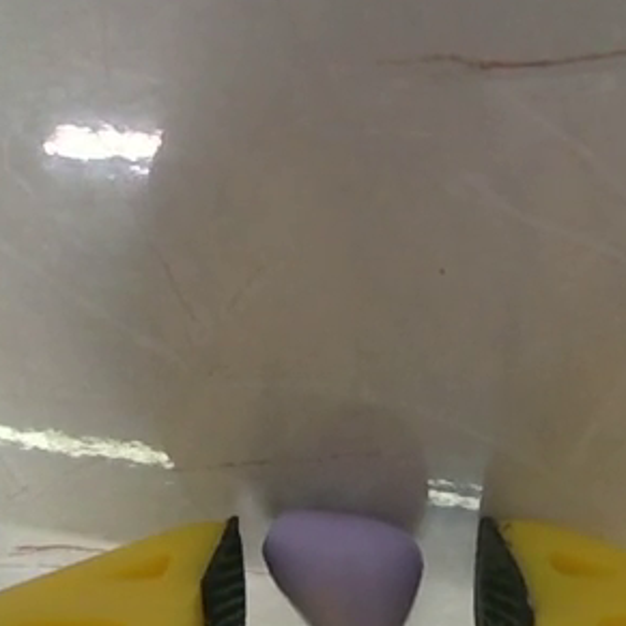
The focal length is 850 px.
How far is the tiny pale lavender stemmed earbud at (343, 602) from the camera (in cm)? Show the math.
True size ≈ 1.4 cm
Opposite edges: (274, 579), (402, 623)
Size in pixels = √((402 - 274)² + (623 - 579)²) = 135 px
Depth = focal length × true size / size in pixels = 850 × 1.4 / 135 = 8.8 cm
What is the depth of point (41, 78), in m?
0.07
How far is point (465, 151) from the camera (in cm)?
6.8
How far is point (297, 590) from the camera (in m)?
0.09
